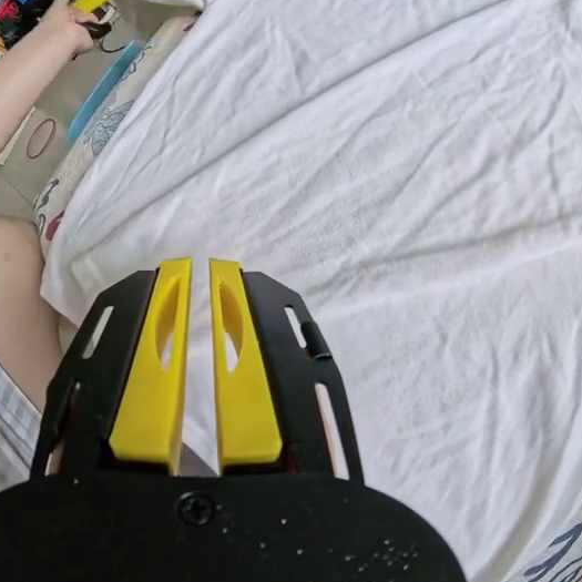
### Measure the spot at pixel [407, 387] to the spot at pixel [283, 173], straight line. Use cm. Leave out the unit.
18.7

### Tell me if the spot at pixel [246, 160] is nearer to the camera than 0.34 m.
yes

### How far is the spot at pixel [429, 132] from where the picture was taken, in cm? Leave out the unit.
22.3

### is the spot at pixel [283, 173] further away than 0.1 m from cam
yes

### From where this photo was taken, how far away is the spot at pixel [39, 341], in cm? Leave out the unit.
33.0

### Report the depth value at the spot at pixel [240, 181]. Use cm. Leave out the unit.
25.7

